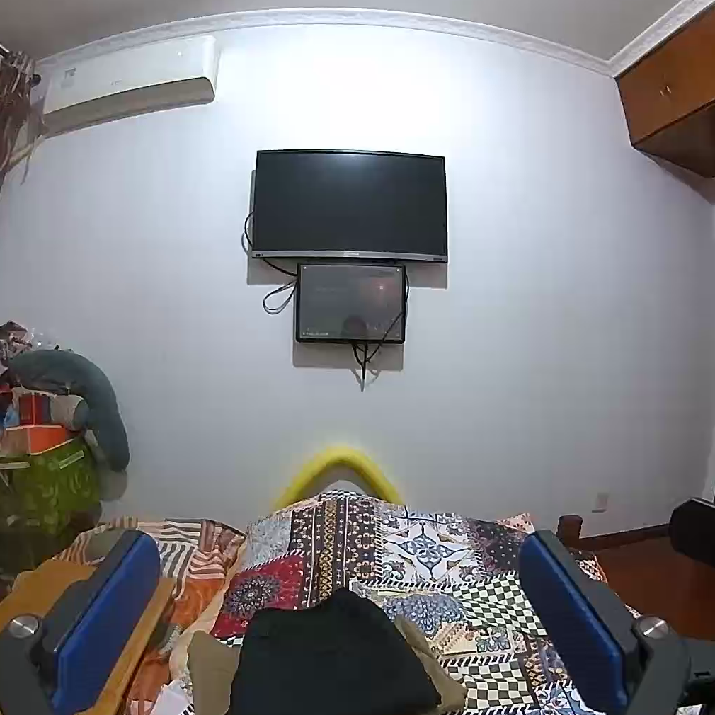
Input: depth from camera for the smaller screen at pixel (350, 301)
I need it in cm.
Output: 150.3
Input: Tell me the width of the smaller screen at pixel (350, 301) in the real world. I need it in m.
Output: 0.385
